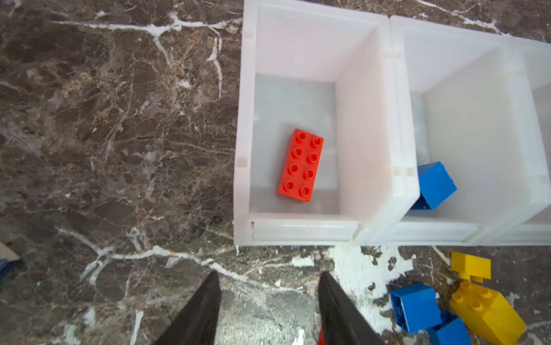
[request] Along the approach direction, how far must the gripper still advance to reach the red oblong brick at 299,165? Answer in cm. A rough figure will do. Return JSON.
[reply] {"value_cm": 11}
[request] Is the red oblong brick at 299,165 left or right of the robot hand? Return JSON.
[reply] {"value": "right"}
